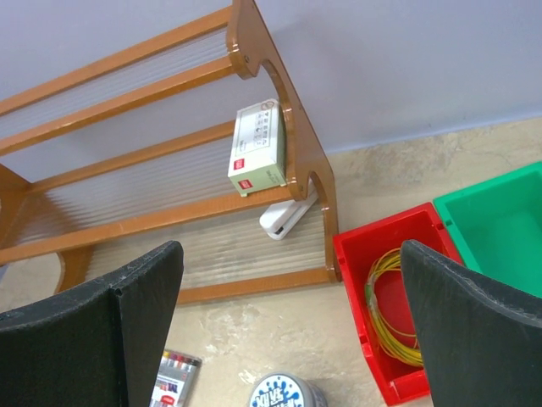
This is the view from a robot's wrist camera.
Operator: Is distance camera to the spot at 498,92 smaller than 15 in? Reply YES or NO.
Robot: NO
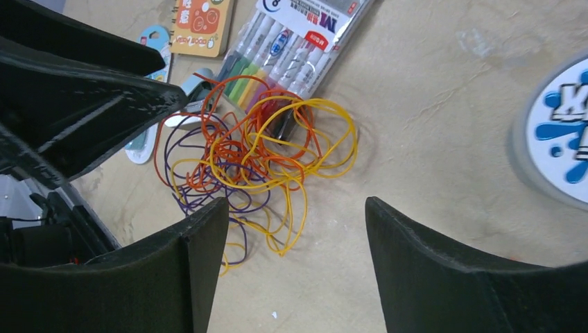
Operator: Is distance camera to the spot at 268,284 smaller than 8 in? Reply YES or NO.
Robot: NO
